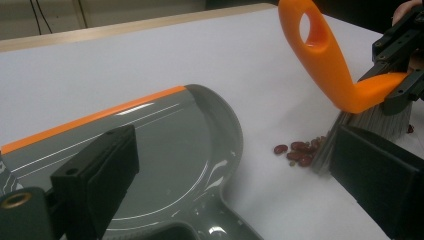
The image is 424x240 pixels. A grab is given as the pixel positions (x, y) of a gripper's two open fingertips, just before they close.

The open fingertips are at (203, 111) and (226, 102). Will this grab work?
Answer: Yes

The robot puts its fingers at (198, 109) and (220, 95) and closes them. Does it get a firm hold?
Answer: Yes

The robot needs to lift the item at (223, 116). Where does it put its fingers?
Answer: [[191, 112], [233, 99]]

